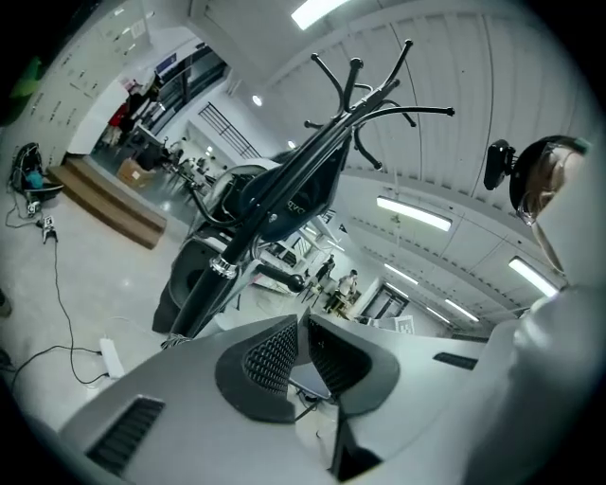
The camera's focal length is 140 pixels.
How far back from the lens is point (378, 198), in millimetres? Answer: I'd say 2090 millimetres.
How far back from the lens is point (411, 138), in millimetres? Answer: I'd say 1187 millimetres.
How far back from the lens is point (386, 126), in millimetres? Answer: I'd say 1275 millimetres.
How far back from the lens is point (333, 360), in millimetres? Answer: I'd say 72 millimetres.
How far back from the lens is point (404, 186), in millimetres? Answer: I'd say 1699 millimetres.
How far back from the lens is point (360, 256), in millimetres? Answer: I'd say 3949 millimetres.
